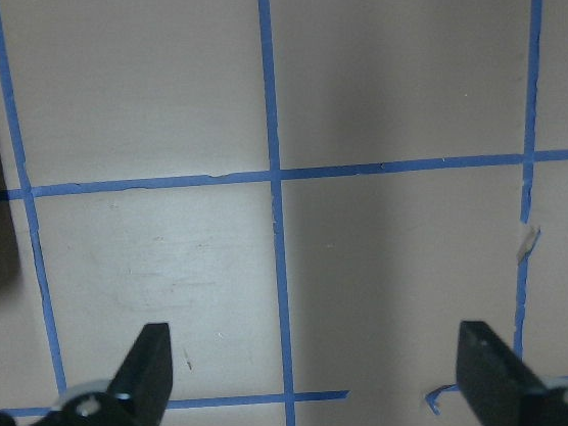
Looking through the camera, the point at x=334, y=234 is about 0.466m away.
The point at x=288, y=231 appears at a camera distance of 0.465m.
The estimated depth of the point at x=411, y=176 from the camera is 0.454m.
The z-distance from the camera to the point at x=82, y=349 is 0.489m.
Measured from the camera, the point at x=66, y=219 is 0.459m away.
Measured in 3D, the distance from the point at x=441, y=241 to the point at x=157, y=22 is 0.333m.
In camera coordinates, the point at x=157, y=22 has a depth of 0.421m.
